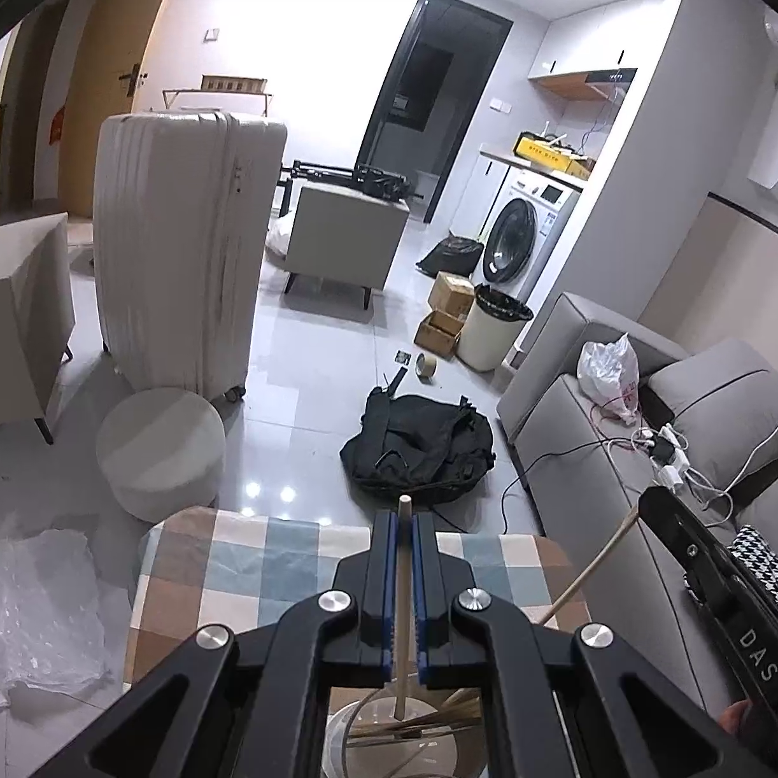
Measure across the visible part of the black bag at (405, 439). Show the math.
Real size ≈ 35.5 cm
Endpoints: (362, 418), (481, 478)
Apparent size = √((481 - 362)² + (478 - 418)²) = 133 px
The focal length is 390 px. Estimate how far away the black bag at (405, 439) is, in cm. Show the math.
Depth = focal length × real size / apparent size = 390 × 35.5 / 133 = 104.1 cm
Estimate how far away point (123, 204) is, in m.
0.531
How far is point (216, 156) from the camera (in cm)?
50.2
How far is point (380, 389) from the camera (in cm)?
119.7
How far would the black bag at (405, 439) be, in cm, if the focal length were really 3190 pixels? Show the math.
Depth = focal length × real size / apparent size = 3190 × 35.5 / 133 = 851.5 cm
